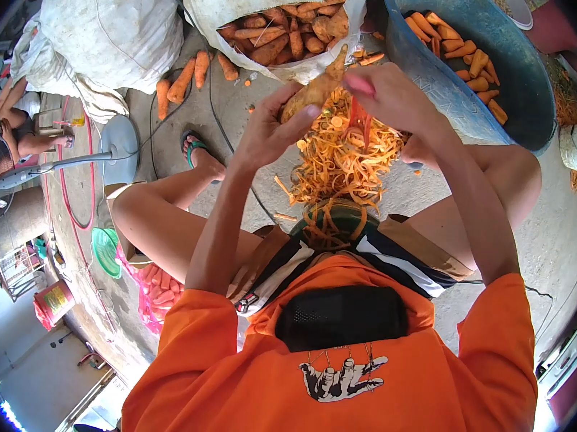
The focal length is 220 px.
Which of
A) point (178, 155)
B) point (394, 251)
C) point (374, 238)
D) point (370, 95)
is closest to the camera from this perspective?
point (370, 95)

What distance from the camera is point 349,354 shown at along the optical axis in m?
0.21

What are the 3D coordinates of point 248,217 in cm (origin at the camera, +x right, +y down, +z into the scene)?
(-15.3, 0.5, 85.3)

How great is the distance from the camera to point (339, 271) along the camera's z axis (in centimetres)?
35.2

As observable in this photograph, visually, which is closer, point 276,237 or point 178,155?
point 276,237

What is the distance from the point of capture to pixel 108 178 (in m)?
0.92

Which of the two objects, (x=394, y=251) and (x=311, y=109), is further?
(x=394, y=251)

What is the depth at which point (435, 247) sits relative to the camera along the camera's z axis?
1.026 ft

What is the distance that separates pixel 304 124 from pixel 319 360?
0.28m

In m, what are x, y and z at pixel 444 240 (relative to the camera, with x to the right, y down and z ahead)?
(0.263, 0.042, 0.306)

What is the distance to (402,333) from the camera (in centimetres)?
28.7

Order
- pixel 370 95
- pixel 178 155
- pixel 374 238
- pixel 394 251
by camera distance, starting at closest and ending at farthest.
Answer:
pixel 370 95 < pixel 394 251 < pixel 374 238 < pixel 178 155

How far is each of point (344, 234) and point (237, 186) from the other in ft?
0.92

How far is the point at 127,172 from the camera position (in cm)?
89.6

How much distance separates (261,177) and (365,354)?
690 millimetres

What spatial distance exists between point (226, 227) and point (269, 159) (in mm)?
112

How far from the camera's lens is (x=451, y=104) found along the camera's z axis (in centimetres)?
49.0

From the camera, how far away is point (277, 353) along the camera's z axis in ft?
0.77

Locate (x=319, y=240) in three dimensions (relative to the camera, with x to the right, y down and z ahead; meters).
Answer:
(0.069, 0.056, 0.494)

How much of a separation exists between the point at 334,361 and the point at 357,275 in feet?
0.54

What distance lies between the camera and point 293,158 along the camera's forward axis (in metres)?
0.76

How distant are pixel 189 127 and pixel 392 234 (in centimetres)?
82.8
